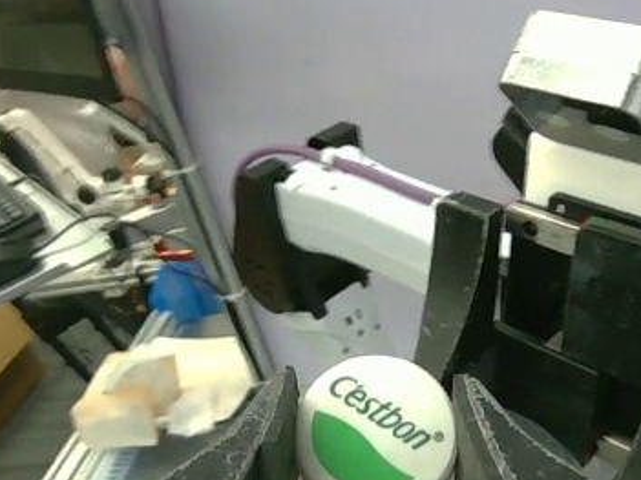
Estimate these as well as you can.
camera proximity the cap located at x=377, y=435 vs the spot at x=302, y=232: cap located at x=377, y=435
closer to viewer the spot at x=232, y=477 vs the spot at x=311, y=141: spot at x=232, y=477
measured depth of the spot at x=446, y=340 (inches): 9.0
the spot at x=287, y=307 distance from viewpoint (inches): 20.3
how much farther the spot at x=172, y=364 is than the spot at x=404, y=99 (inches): 9.6
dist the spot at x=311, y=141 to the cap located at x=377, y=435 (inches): 15.2
